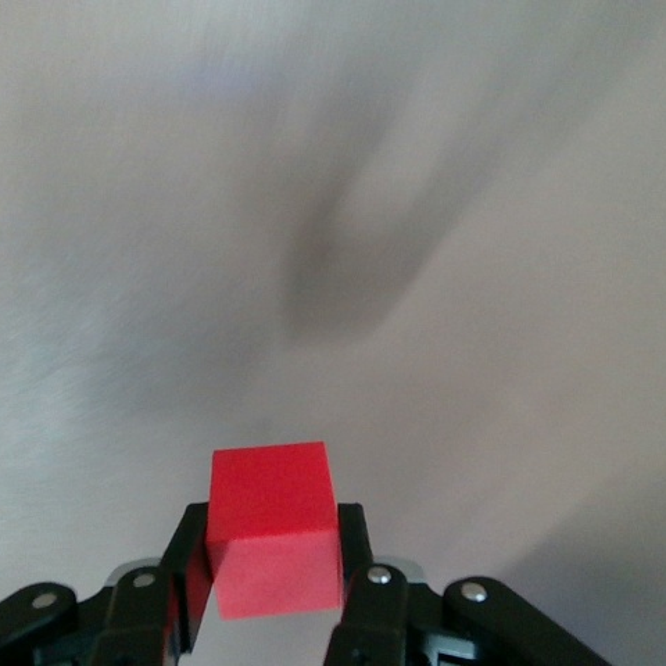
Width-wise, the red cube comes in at 3.4 cm.
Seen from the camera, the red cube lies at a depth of 14.0 cm.
